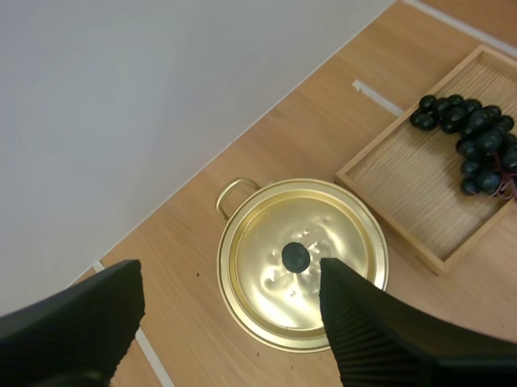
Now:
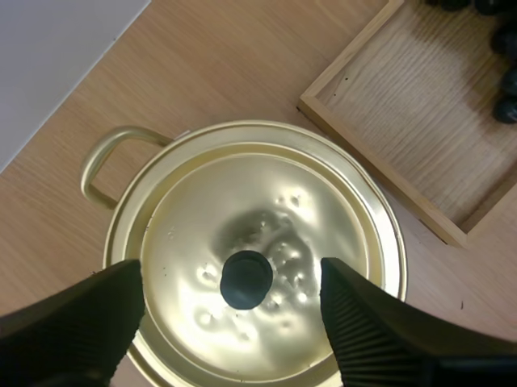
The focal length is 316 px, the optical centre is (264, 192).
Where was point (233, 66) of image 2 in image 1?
[298, 157]
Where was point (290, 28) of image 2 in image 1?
[333, 138]
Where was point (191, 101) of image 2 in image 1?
[271, 175]
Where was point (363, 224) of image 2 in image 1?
[364, 237]
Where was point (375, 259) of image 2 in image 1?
[371, 257]
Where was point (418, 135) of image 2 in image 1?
[411, 200]
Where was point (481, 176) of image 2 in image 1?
[456, 228]
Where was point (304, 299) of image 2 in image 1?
hidden
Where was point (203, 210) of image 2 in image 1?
[275, 224]
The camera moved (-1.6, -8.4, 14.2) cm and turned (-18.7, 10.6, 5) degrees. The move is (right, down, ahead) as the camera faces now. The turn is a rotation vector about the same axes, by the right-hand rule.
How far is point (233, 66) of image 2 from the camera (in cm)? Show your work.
Same point in image 1: (298, 157)
Lens distortion: small
With the camera's turn undone = (298, 157) rotated by (18.7, -10.6, -5) degrees = (231, 44)
Shift in y = 44 − 66 = -22 px
Pixels from centre = 44 − 192 = -148 px
Depth = (focal length × move down − pixels from centre × move ahead) / shift = (316 × (-8.4) − (-148) × 14.2) / (-22) = (-2654.4 − (-2101.6)) / (-22) = -552.8 / (-22) = 25.1 cm
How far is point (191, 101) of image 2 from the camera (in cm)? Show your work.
Same point in image 1: (271, 175)
Lens distortion: small
With the camera's turn undone = (271, 175) rotated by (18.7, -10.6, -5) degrees = (203, 67)
Shift in y = 67 − 101 = -34 px
Pixels from centre = 67 − 192 = -125 px
Depth = (focal length × move down − pixels from centre × move ahead) / shift = (316 × (-8.4) − (-125) × 14.2) / (-34) = (-2654.4 − (-1775)) / (-34) = -879.4 / (-34) = 25.9 cm
